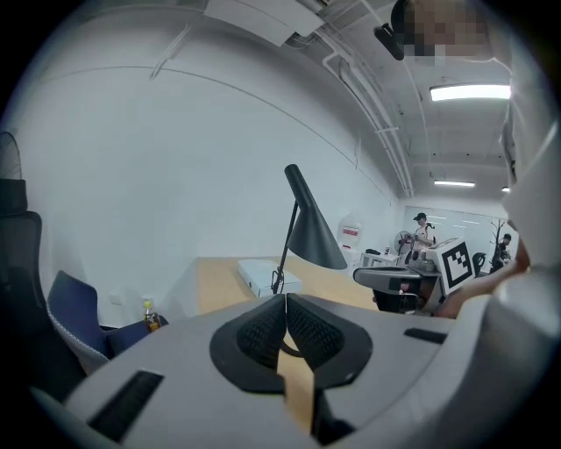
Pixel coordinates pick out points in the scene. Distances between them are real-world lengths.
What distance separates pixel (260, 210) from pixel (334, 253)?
867 millimetres.

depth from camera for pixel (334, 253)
292 millimetres.

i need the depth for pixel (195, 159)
744 millimetres.

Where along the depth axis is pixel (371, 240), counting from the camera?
2494 millimetres.

